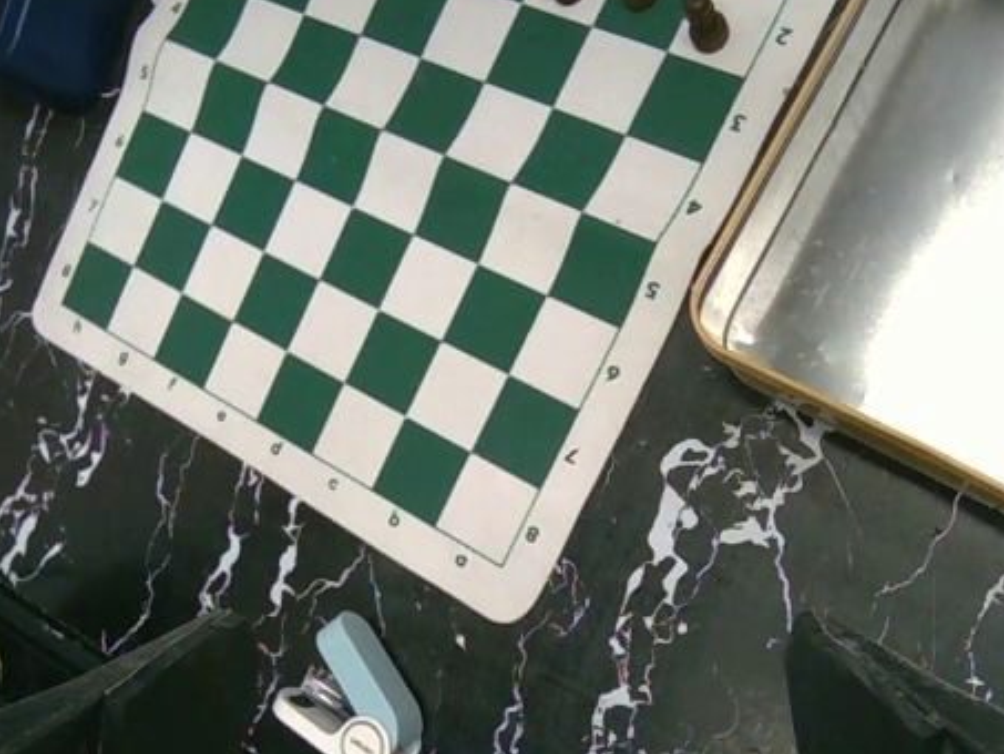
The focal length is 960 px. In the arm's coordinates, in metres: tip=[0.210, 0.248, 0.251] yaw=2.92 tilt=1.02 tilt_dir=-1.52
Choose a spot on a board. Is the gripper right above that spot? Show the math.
Board: at (415, 178)
Where the gripper would land: (783, 615)
Gap right in the picture ≈ -0.157 m
Gap up in the picture ≈ 0.196 m
Picture right, in the arm's axes = (cos(yaw), sin(yaw)) = (cos(2.92), sin(2.92)) = (-0.976, 0.220)
Picture up, in the arm's axes = (-sin(yaw), cos(yaw)) = (-0.220, -0.976)
Move = gap right · picture right + gap up · picture up = -0.157 · (-0.976, 0.220) + 0.196 · (-0.220, -0.976) = (0.110, -0.226) m
New position = tip + move = (0.210, 0.248) + (0.110, -0.226) = (0.320, 0.022) m
Length of the move = √(0.110² + (-0.226)²) = 0.251 m
Lined up (within 0.02 m)? 0.251 ≥ 0.02, so no
